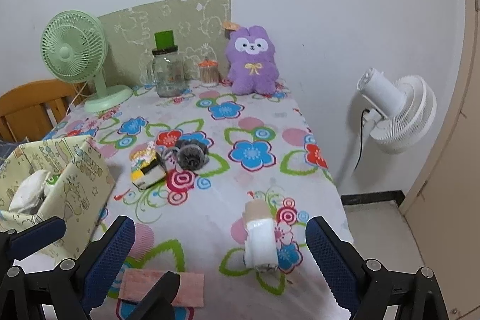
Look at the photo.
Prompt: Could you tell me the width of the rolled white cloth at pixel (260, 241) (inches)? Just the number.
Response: 1.3

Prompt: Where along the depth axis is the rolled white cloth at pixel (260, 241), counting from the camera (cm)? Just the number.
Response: 22.5

